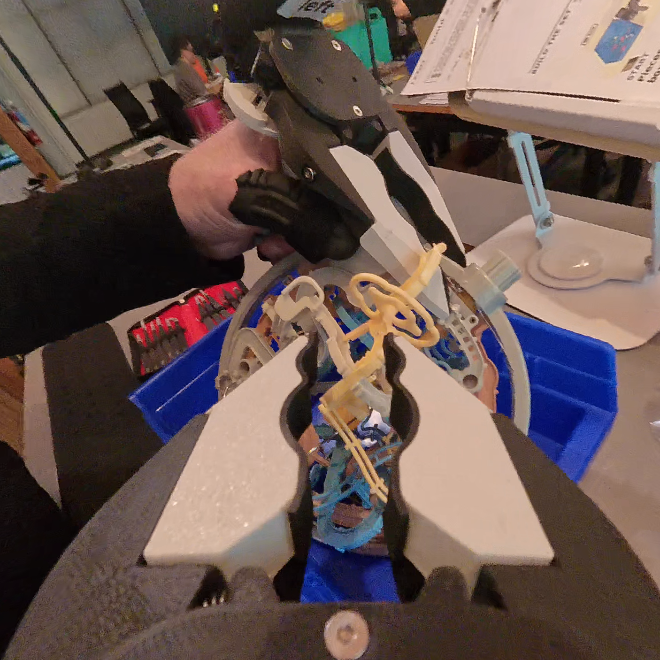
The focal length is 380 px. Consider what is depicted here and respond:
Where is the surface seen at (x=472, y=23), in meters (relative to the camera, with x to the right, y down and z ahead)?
(0.144, -0.299, 0.406)

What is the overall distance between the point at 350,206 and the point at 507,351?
11.5 cm

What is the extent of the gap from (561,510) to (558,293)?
387mm

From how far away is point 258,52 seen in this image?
0.195 metres

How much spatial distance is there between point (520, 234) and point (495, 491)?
495mm

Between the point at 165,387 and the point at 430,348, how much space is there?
23.5 centimetres

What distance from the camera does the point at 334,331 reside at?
171 millimetres

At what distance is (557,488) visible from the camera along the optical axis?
0.069 metres

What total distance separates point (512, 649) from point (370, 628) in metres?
0.018

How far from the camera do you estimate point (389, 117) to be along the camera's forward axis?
0.237 meters

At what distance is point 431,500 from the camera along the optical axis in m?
0.068

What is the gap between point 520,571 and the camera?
55 millimetres

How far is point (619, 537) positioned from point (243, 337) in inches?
7.38

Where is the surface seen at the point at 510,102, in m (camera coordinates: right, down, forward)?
(0.150, -0.184, 0.327)

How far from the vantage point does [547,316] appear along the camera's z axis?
372 millimetres

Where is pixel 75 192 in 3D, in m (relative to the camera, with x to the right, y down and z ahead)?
(-0.164, -0.086, 0.269)

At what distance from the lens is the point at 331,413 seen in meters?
0.167

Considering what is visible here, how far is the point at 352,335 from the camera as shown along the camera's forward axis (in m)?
0.171
